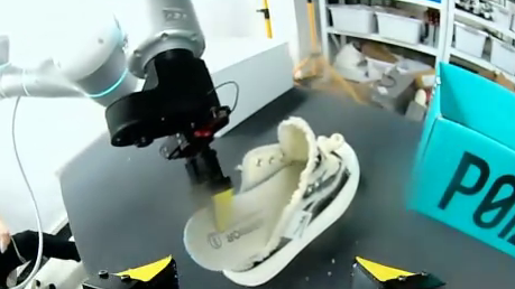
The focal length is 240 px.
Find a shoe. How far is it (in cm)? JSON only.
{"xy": [266, 232], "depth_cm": 25.2}
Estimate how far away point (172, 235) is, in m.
0.335
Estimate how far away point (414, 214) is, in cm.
30.0
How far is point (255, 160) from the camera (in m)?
0.286
